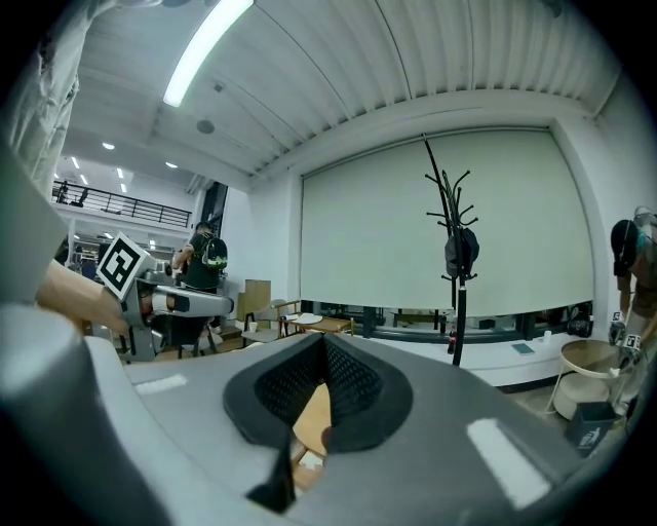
I need to know if the surface at x=394, y=196 is closer than 4 meters to the camera. Yes.
Report the depth value at the surface at x=198, y=213. Tell me briefly. Around 5.09 meters.
What's the depth to the surface at x=198, y=287? Answer in a sentence. That's 1.58 meters.
Estimate, in the real 3D scene, the distance from the surface at x=425, y=189 to the surface at x=260, y=285. Tell me briefly. Approximately 2.30 meters.
